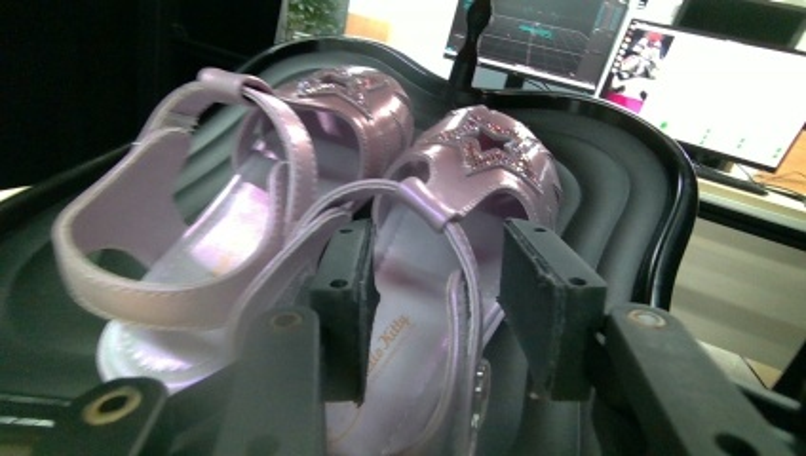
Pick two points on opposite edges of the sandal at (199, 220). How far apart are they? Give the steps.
True span ≈ 13.9 cm
Opposite edges: (99, 341), (324, 71)
Span in pixels = √((324 − 99)² + (341 − 71)²) = 351 px
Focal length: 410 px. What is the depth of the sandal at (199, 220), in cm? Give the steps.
Distance = focal length × true span ÷ span in pixels = 410 × 13.9 ÷ 351 = 16.2 cm
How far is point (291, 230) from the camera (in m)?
0.119
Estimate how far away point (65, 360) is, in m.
0.138
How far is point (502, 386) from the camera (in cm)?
14.3
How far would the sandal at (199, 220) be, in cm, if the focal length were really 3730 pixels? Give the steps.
Distance = focal length × true span ÷ span in pixels = 3730 × 13.9 ÷ 351 = 147.7 cm
